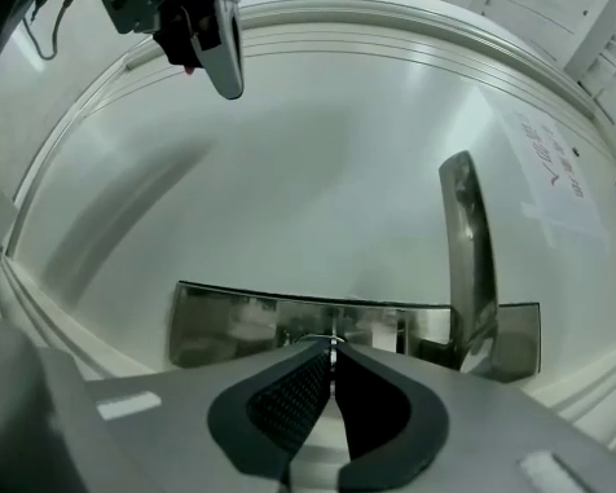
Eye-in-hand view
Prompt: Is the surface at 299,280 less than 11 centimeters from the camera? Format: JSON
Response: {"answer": false}

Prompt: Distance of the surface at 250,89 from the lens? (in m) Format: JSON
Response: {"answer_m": 0.247}

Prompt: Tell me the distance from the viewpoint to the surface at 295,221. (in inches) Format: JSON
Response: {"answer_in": 6.4}

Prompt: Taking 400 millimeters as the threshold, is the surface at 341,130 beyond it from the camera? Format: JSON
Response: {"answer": false}

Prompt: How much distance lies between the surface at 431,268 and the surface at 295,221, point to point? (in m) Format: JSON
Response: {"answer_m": 0.118}

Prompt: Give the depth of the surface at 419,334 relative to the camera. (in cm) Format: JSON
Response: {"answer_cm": 11.4}

